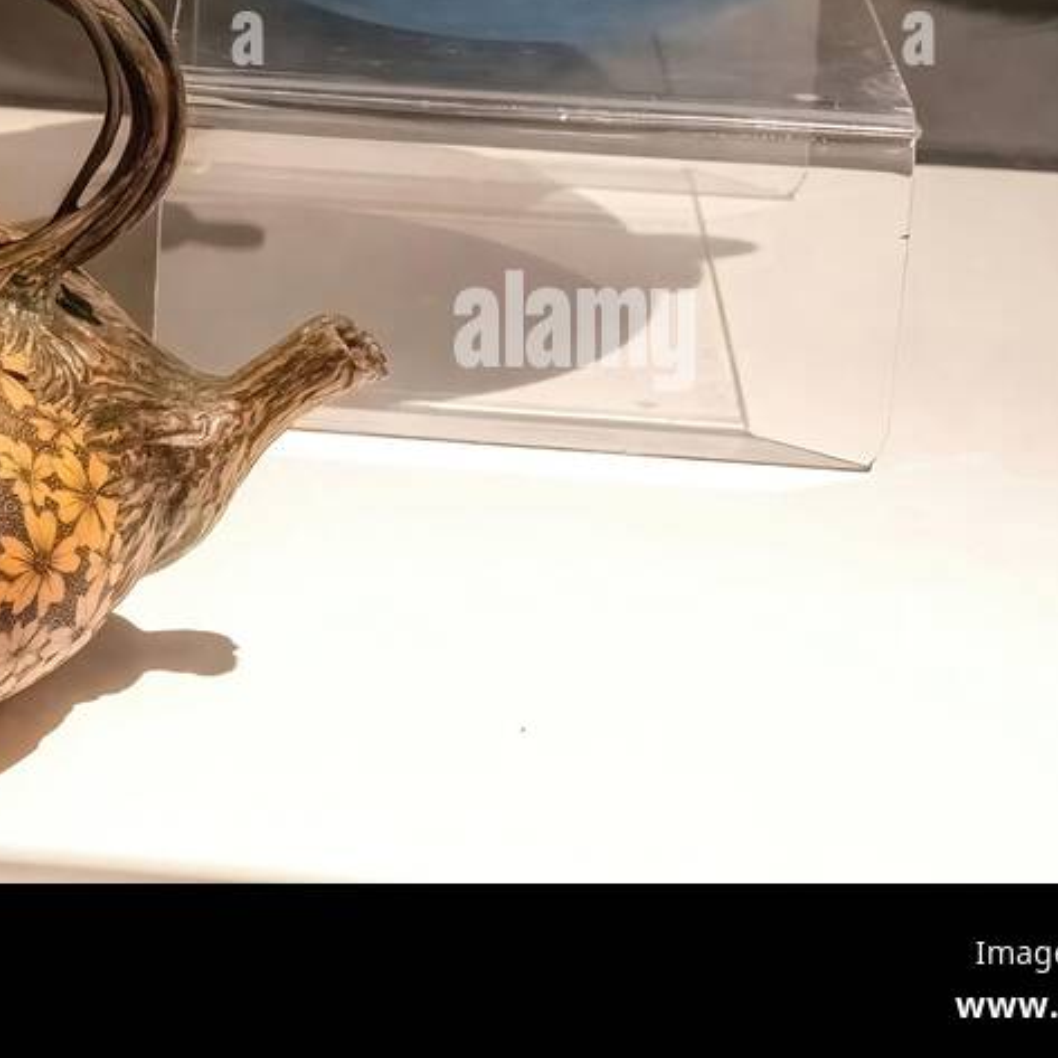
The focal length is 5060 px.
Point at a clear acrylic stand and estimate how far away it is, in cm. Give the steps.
Pixel: (558, 224)
Opposite edges: (180, 177), (902, 258)
Span in pixels = √((902 - 180)² + (258 - 177)²) = 727 px
Real span ≈ 16.3 cm
Depth = focal length × real span / span in pixels = 5060 × 16.3 / 727 = 113.4 cm
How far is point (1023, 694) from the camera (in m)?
1.016
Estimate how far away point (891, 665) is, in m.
1.027
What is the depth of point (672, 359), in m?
1.135
